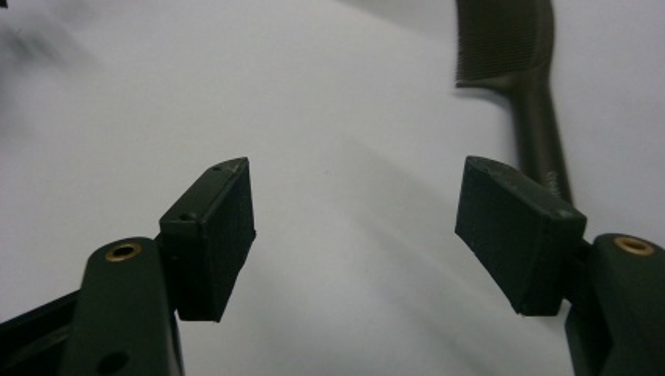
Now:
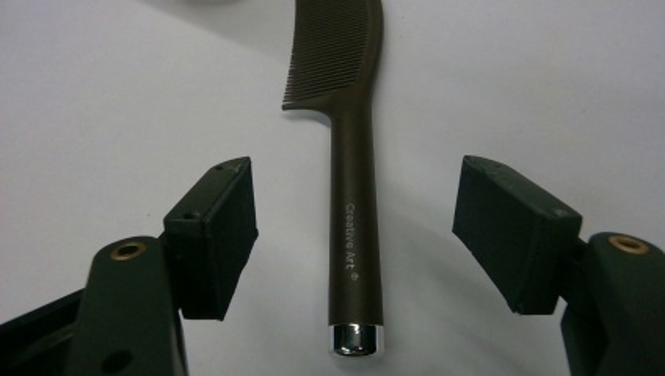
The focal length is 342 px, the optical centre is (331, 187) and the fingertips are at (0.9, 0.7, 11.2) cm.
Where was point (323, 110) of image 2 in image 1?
[500, 90]
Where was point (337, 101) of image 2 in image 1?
[515, 82]
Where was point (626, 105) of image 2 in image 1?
out of view
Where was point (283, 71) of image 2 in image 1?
[448, 53]
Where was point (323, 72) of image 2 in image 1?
[497, 55]
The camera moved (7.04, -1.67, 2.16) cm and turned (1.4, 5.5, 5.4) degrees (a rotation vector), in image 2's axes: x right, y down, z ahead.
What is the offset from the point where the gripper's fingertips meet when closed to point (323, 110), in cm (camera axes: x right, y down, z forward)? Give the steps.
Match in image 1: (500, 90)
Lens distortion: small
Corrected for the turn = (500, 90) rotated by (-1.4, -5.5, -5.4) degrees = (451, 89)
Shift in x = 451 − 323 = 128 px
Pixels from centre = 451 − 331 = 120 px
Depth = (focal length × move right − pixels from centre × move ahead) / shift = (342 × 7.04 − 120 × 2.16) / 128 = (2407.68 − 259.2) / 128 = 2148.48 / 128 = 16.8 cm
Right of the camera = (x − centre x) × depth / focal length = (323 − 331) × 16.8 / 342 = -0.4 cm
Down from the camera = (y − centre y) × depth / focal length = (110 − 187) × 16.8 / 342 = -3.8 cm
From the fingertips = (right, down, depth) − fingertips = (-0.4, -3.8, 16.8) − (0.9, 0.7, 11.2) = (-1.3, -4.5, 5.6) cm
Between the fingers? no
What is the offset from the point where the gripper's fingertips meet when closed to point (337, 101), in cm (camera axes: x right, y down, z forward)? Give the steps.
Match in image 1: (515, 82)
Lens distortion: small
Corrected for the turn = (515, 82) rotated by (-1.4, -5.5, -5.4) degrees = (464, 81)
Shift in x = 464 − 337 = 127 px
Pixels from centre = 464 − 331 = 133 px
Depth = (focal length × move right − pixels from centre × move ahead) / shift = (342 × 7.04 − 133 × 2.16) / 127 = (2407.68 − 287.28) / 127 = 2120.4 / 127 = 16.7 cm
Right of the camera = (x − centre x) × depth / focal length = (337 − 331) × 16.7 / 342 = 0.3 cm
Down from the camera = (y − centre y) × depth / focal length = (101 − 187) × 16.7 / 342 = -4.2 cm
From the fingertips = (right, down, depth) − fingertips = (0.3, -4.2, 16.7) − (0.9, 0.7, 11.2) = (-0.6, -4.9, 5.5) cm
Between the fingers? no
